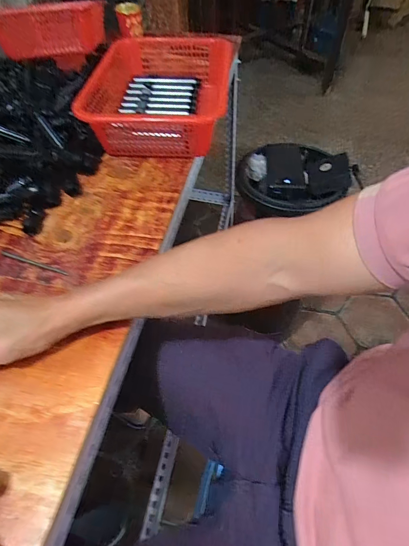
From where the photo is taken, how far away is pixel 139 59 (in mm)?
712

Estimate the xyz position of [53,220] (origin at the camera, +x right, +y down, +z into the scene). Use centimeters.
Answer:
(-23.5, -8.2, 50.0)

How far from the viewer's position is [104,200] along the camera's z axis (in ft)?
1.710

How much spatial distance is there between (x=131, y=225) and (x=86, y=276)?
0.105 meters

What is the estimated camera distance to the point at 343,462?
0.274 m

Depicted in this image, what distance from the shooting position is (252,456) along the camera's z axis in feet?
1.195

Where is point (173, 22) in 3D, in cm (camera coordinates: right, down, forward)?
(-16.4, -131.5, 167.9)

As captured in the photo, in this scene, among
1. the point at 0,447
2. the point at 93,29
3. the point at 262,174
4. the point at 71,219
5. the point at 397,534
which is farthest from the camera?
the point at 93,29

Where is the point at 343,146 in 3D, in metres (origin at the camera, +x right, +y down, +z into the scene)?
(0.789, -0.715, 1.810)

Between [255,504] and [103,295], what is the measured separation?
272 mm

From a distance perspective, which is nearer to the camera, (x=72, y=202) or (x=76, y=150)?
(x=72, y=202)

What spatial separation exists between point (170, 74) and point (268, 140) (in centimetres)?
137.4

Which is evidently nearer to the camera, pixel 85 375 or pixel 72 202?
pixel 85 375

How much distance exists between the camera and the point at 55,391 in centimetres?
34.1

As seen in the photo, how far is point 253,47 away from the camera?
1840 millimetres

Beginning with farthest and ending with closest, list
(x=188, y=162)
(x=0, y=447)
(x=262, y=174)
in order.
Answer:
(x=262, y=174) > (x=188, y=162) > (x=0, y=447)

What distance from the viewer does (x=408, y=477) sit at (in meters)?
0.229

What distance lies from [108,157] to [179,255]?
1.146ft

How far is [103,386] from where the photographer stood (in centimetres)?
34.7

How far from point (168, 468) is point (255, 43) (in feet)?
7.056

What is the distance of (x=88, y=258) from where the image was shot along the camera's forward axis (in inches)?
17.80

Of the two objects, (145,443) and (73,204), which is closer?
(73,204)

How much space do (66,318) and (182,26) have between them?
1.967 metres
